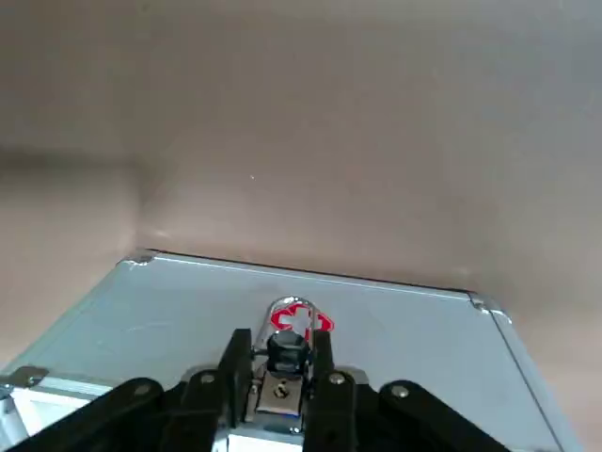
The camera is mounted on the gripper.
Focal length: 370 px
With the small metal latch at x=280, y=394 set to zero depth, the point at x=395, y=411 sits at -4 cm.
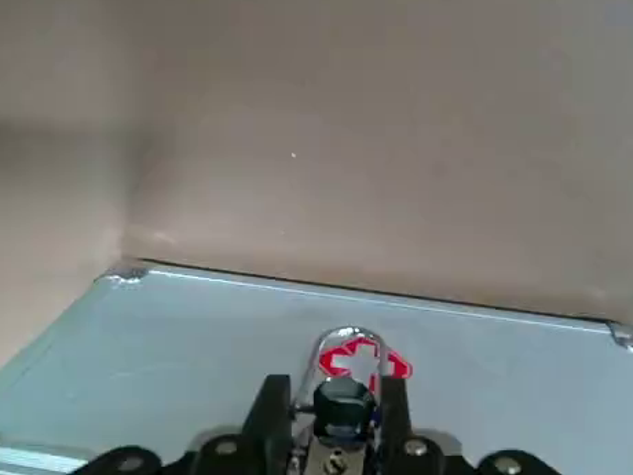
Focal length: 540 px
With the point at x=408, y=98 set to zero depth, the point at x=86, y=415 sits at -3 cm.
